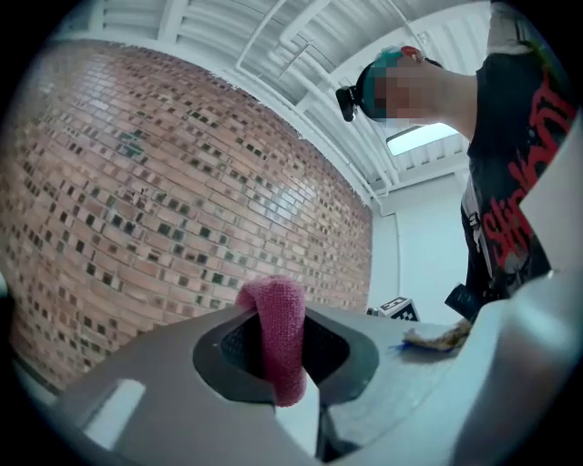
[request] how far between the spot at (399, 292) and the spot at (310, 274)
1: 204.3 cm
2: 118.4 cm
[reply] 2: 118.4 cm
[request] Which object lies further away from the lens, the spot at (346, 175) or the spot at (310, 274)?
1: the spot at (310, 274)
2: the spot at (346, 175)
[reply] 2: the spot at (346, 175)
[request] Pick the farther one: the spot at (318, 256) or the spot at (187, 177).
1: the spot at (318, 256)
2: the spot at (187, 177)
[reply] 1: the spot at (318, 256)
